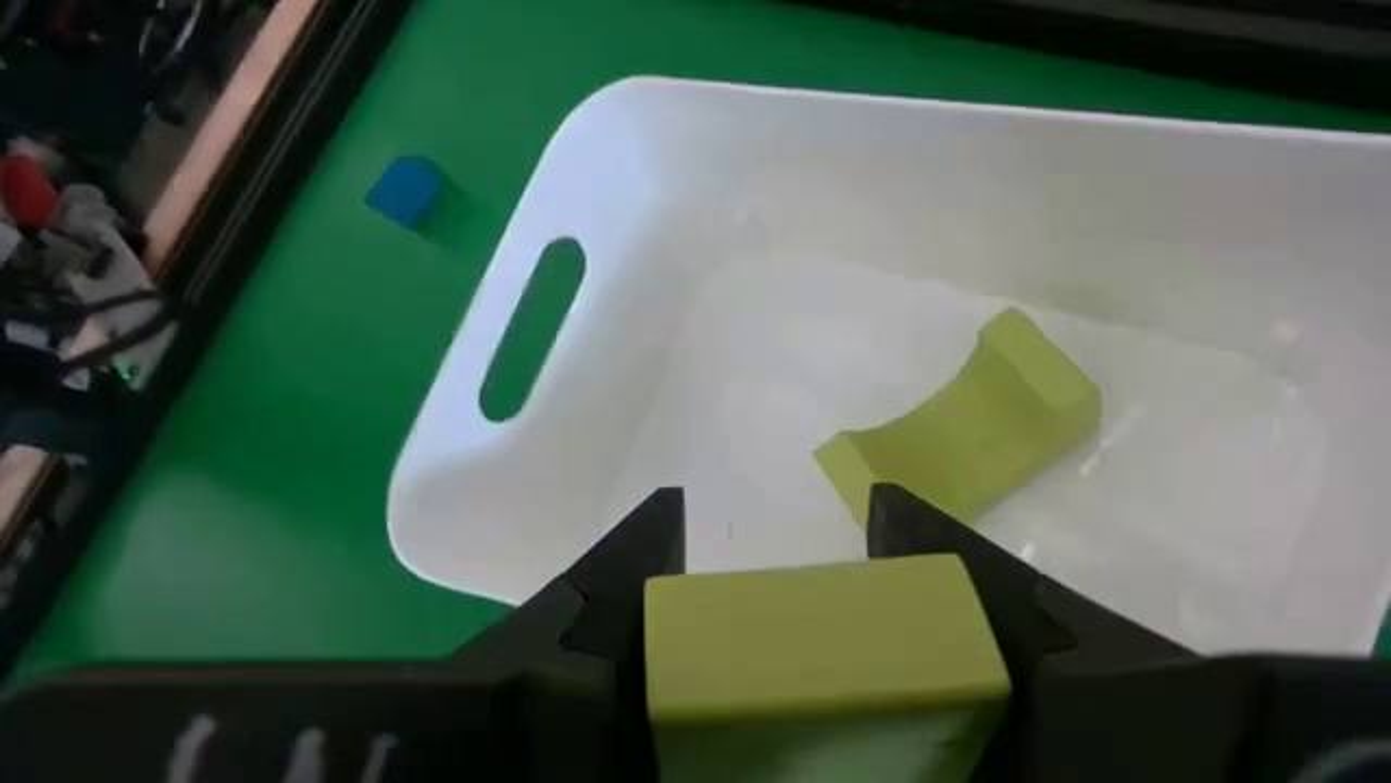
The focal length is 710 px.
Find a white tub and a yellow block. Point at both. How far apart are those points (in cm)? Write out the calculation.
White tub: at (650, 240), depth ~ 21.3 cm
Yellow block: at (809, 631), depth ~ 6.5 cm
Gap in the image plane ~ 7.3 cm
Depth gap = 21.3 - 6.5 = 14.8 cm
Total distance = sqrt(gap in the image plane**2 + depth gap**2) = sqrt(7.3**2 + 14.8**2) = 16.5 cm
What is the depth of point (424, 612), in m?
0.27
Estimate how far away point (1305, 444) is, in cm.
14.8
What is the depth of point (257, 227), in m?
0.40
